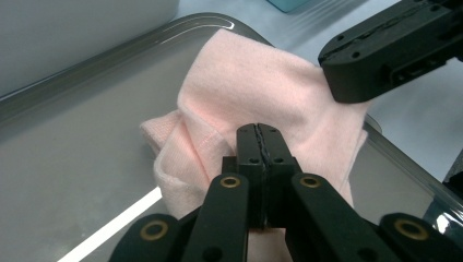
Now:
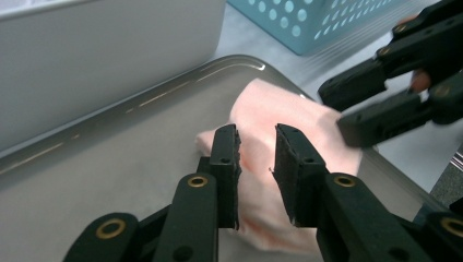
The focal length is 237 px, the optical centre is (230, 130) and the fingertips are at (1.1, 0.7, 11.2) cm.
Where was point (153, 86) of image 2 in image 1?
[104, 50]
